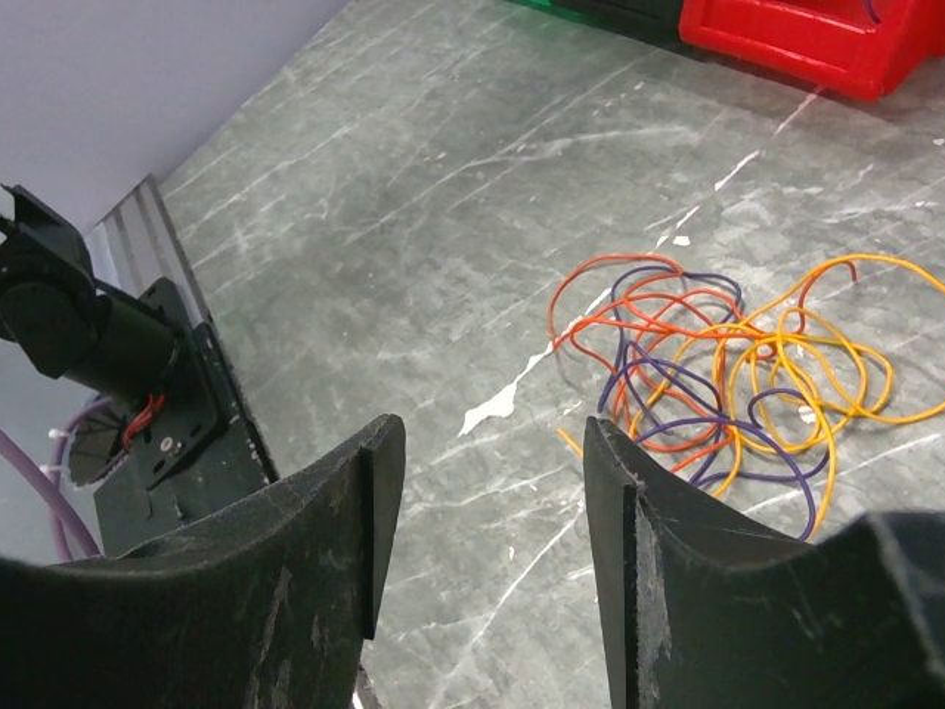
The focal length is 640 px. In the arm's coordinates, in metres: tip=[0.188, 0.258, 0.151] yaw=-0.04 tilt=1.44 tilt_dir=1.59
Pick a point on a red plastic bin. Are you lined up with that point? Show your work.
Red plastic bin: pixel (812, 37)
Going straight down, the gripper lands at: (658, 568)
Offset right in the picture ≈ 0.112 m
Offset up in the picture ≈ 0.223 m
Picture right, in the arm's axes = (cos(yaw), sin(yaw)) = (cos(-0.04), sin(-0.04)) = (0.999, -0.040)
Picture up, in the arm's axes = (-sin(yaw), cos(yaw)) = (0.040, 0.999)
Move = offset right × picture right + offset up × picture up = 0.112 × (0.999, -0.040) + 0.223 × (0.040, 0.999) = (0.121, 0.218) m
New position = tip + move = (0.188, 0.258) + (0.121, 0.218) = (0.309, 0.476) m
Distance to move = √(0.121² + 0.218²) = 0.249 m
Lined up (within 0.02 m)? 0.249 ≥ 0.02, so no
